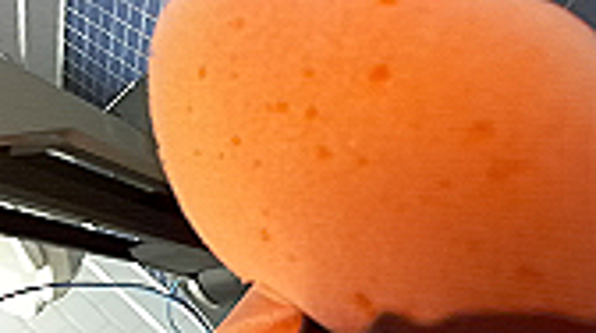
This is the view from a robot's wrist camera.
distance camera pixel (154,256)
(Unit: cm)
30.9 centimetres
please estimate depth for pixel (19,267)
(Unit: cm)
51.9 centimetres
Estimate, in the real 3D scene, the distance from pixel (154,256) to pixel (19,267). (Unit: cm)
39.1 centimetres
